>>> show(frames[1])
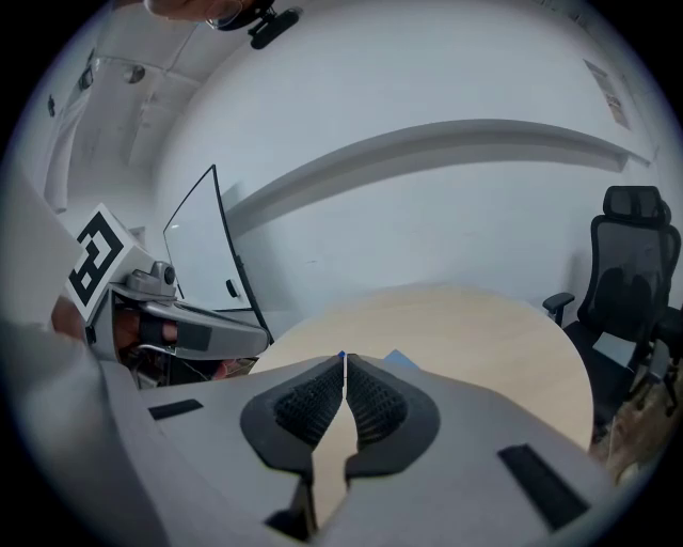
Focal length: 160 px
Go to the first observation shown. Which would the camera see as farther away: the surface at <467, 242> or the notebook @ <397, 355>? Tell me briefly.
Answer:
Farther: the surface at <467, 242>
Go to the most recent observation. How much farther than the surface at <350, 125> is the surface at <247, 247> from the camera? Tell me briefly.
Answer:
Just about 59.7 centimeters.
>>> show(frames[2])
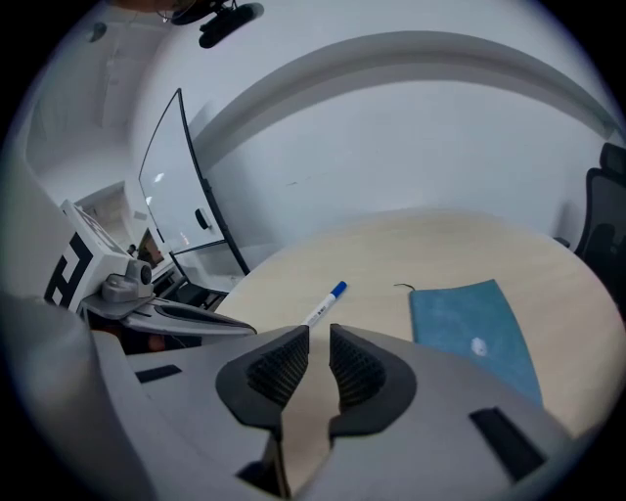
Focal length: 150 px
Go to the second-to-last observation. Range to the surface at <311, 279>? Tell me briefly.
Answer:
Maybe 107.6 centimeters.
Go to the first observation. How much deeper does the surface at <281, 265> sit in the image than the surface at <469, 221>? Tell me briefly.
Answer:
The surface at <281, 265> sits 44.4 centimeters further back.
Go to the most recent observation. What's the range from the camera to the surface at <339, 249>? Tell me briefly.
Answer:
It's roughly 46.4 centimeters from the lens.
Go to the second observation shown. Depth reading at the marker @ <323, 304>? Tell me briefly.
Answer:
Depth: 25.9 centimeters.
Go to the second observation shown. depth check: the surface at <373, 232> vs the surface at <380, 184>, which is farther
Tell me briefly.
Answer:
The surface at <380, 184>.
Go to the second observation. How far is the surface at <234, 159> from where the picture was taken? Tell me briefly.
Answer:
Close to 80.2 centimeters.
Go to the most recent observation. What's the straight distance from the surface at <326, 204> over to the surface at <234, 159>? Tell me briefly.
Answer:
About 68.8 centimeters.
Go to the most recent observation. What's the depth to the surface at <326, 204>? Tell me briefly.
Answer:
The surface at <326, 204> sits about 76.8 centimeters away.
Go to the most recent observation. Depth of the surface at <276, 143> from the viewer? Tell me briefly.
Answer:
I'd estimate 68.1 centimeters.
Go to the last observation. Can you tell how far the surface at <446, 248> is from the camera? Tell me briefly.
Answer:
Approximately 29.3 centimeters.
